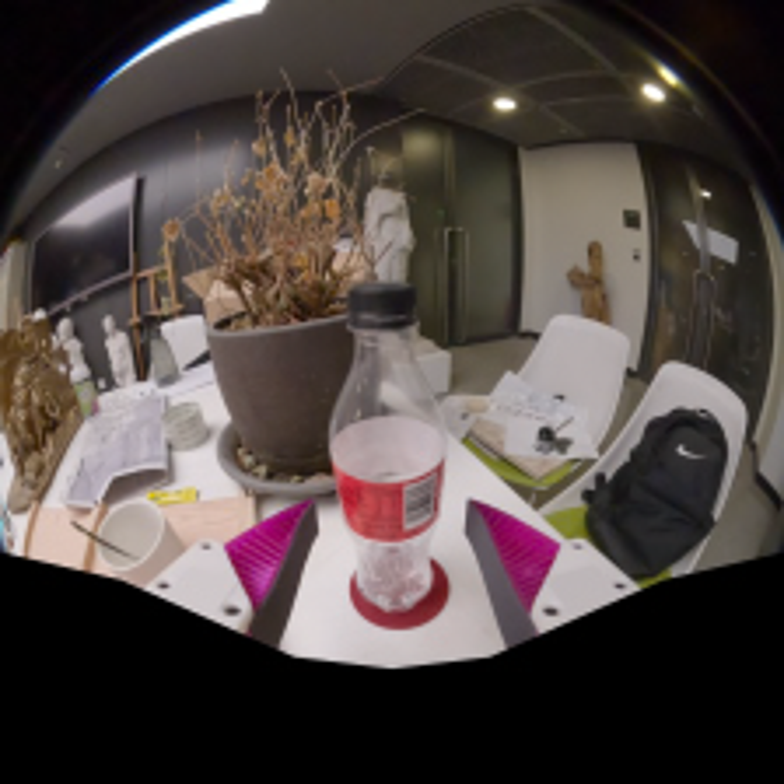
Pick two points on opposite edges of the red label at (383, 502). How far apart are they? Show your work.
Actual size ≈ 4.9 cm
Edge pixels: (345, 504), (440, 501)
Apparent size = sqrt((440 - 345)^2 + (504 - 501)^2) = 95 px
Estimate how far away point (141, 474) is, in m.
0.340
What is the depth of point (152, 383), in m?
0.694
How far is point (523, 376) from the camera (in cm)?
115.9
